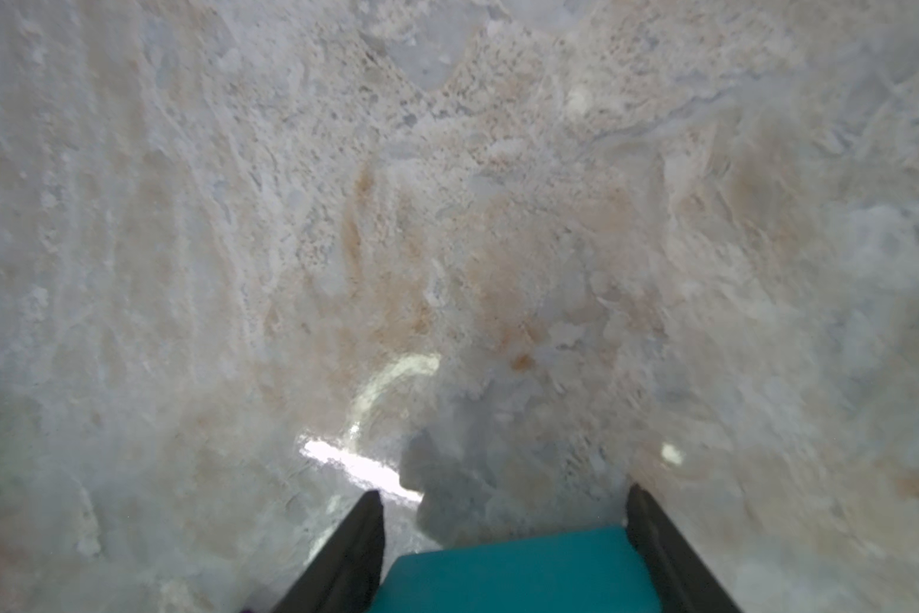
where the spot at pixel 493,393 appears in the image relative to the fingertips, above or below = Above
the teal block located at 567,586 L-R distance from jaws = Right by 0.4in
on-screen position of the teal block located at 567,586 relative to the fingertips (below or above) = Below
